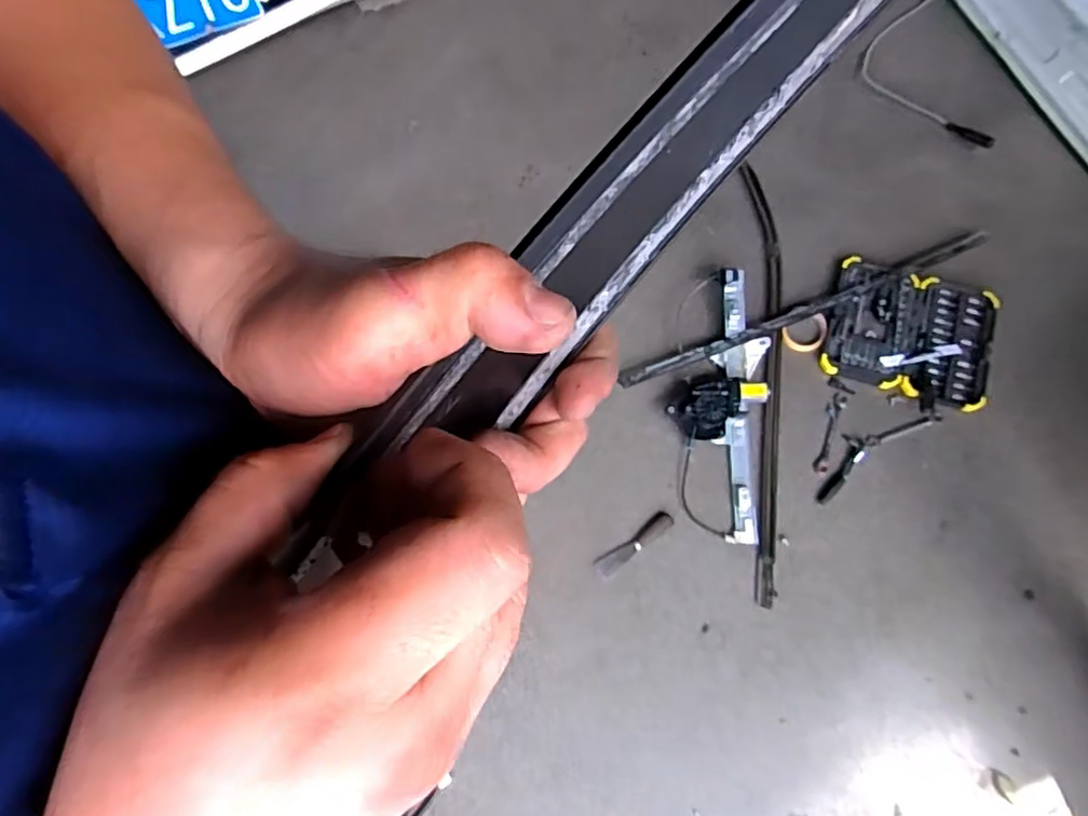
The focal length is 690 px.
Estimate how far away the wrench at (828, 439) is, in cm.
134.7
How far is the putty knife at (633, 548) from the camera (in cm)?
128.5
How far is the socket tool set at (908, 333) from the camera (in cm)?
138.0
